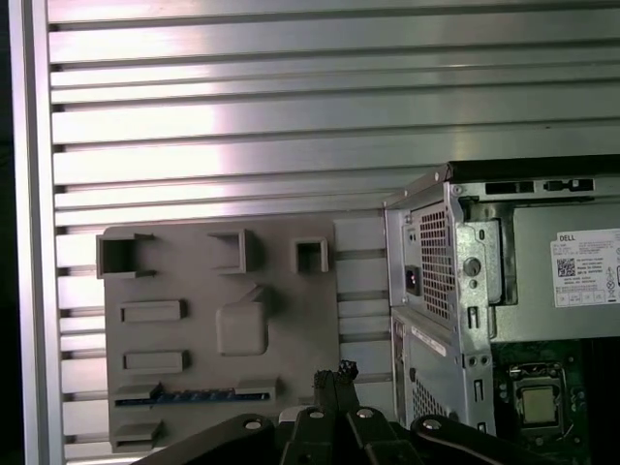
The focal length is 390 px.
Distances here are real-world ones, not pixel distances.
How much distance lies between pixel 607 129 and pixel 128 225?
484 millimetres

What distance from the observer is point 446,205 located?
21.1cm

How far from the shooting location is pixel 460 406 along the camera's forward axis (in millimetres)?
204

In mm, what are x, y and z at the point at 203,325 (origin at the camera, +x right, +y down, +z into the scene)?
(-98, 82, 359)

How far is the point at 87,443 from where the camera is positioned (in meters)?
0.360

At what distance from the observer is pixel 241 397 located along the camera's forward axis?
1.110 ft

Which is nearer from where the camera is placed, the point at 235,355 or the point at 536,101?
the point at 235,355

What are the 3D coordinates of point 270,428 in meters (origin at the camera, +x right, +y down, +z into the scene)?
(-0.010, 0.052, 0.104)

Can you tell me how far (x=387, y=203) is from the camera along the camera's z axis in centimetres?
34.9

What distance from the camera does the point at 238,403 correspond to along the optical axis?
352 mm

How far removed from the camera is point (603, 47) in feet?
1.255

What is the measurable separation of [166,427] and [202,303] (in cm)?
12.1

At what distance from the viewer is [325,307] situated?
1.194ft

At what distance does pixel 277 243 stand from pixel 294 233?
1.9cm

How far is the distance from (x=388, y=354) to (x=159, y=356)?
215 mm

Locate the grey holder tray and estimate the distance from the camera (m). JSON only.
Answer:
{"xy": [184, 281], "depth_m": 0.360}

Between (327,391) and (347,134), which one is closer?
(327,391)
